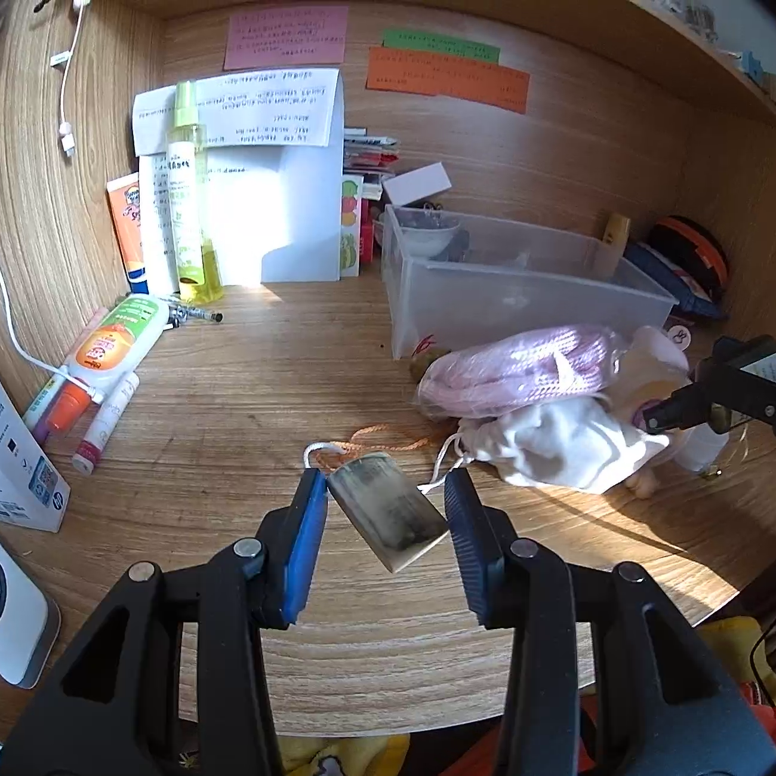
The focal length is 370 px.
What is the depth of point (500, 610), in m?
0.066
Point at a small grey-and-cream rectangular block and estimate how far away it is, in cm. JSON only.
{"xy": [388, 514], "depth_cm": 11.3}
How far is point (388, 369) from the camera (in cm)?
25.9
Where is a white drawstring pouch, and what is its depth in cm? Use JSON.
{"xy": [561, 445], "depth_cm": 14.5}
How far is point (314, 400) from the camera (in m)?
0.230
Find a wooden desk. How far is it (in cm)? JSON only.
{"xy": [268, 382], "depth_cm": 24.0}
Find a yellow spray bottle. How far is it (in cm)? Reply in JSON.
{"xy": [191, 197], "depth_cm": 25.5}
